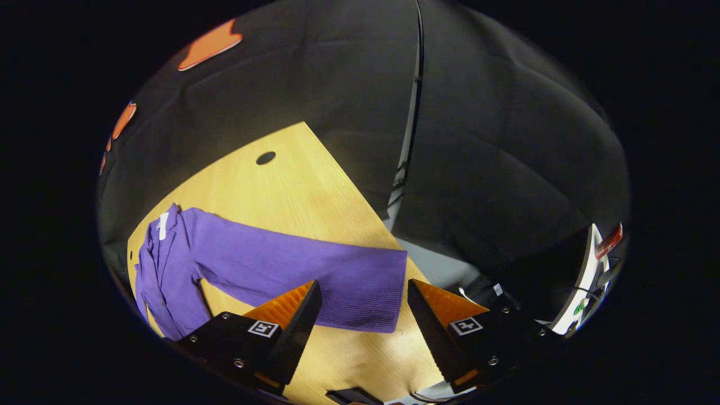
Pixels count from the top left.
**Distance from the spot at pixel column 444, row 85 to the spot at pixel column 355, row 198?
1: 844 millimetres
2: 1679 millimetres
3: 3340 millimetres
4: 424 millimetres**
4

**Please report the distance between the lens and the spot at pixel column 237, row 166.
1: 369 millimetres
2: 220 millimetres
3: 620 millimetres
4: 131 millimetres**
1

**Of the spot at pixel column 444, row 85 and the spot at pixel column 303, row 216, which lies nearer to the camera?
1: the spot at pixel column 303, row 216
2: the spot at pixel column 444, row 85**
1

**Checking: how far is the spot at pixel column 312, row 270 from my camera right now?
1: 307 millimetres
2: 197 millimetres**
2

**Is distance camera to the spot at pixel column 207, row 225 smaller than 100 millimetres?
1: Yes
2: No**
2

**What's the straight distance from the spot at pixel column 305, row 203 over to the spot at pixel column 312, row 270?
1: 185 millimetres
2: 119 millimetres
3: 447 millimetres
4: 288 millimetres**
2

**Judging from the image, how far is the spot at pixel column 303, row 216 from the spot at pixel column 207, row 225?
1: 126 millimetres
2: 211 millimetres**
2

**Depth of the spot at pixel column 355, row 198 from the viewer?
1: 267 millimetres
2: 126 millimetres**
1

